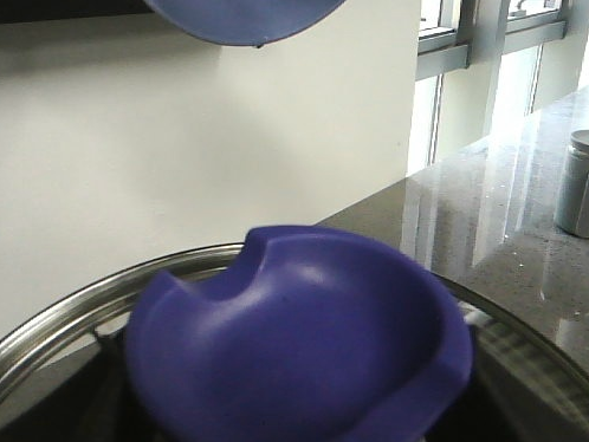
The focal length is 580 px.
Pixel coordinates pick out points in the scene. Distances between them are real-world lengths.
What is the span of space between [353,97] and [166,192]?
1.002 ft

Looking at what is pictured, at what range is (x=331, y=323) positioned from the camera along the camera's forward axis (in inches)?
3.97

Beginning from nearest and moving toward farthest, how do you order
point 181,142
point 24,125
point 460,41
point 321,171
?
point 24,125
point 181,142
point 321,171
point 460,41

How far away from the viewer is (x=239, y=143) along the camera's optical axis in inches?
24.56

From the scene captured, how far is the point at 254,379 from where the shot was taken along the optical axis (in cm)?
9.1

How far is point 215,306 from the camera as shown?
0.331 feet

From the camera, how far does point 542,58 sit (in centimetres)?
221.1

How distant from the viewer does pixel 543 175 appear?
94.9cm

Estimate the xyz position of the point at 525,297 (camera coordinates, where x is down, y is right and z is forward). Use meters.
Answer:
(0.082, 0.250, 0.638)

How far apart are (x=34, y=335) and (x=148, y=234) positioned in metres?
0.395

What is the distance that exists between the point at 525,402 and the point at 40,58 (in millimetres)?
447

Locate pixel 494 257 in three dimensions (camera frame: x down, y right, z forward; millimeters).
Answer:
(44, 244, 714)

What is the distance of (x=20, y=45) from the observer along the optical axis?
425 mm

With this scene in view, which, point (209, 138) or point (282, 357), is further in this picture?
point (209, 138)

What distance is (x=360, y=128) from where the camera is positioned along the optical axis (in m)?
0.787

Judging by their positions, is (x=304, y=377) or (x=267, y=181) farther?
(x=267, y=181)

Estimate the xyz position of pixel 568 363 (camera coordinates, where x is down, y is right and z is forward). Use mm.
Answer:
(43, 83, 181)

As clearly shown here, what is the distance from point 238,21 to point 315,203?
18.97 inches

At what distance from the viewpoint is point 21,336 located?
0.576ft

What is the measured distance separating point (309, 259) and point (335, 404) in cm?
3.0

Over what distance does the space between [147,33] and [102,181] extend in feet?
0.440

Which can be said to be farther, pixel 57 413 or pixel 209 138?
pixel 209 138

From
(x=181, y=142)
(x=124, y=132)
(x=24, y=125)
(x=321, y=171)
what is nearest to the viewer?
(x=24, y=125)
